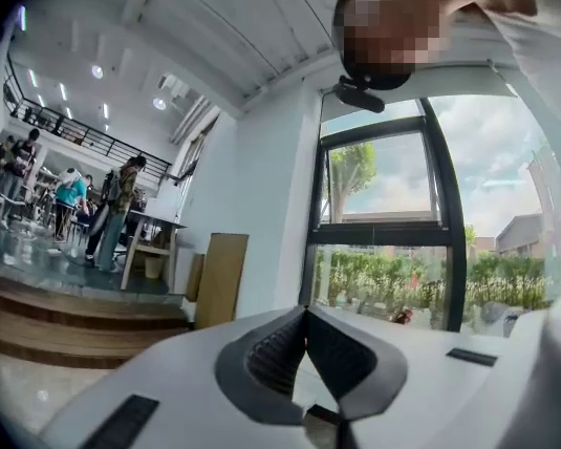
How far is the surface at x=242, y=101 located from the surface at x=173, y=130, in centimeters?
548.3 cm
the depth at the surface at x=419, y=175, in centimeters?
75.5 cm
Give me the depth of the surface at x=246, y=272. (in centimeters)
107.7 cm
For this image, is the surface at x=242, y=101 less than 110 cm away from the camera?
no
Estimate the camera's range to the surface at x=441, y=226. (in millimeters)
588 mm
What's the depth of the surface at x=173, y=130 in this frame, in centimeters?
534.3 cm
